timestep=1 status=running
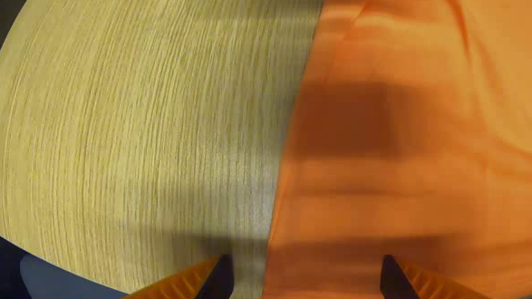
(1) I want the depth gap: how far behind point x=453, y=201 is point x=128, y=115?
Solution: 1.8 inches
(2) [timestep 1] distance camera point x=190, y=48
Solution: 7.6 inches
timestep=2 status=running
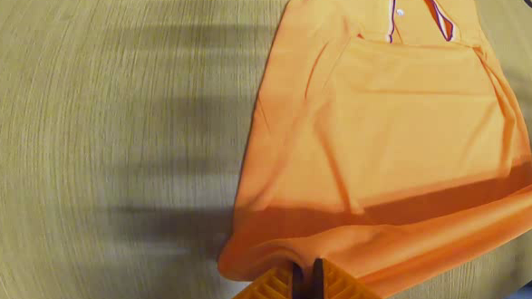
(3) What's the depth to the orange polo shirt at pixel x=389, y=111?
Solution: 10.2 inches
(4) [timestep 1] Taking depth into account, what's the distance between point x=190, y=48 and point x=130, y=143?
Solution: 3.5 inches
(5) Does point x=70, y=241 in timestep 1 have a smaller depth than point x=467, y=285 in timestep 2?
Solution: Yes
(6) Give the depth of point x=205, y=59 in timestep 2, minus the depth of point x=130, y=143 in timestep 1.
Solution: 2.0 inches
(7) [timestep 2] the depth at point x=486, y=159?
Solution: 10.6 inches
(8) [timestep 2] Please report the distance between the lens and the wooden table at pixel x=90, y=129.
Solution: 8.8 inches
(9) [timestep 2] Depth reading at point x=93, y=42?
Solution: 9.3 inches
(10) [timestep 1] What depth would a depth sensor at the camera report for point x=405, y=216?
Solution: 6.2 inches
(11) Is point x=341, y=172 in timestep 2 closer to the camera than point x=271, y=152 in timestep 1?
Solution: No
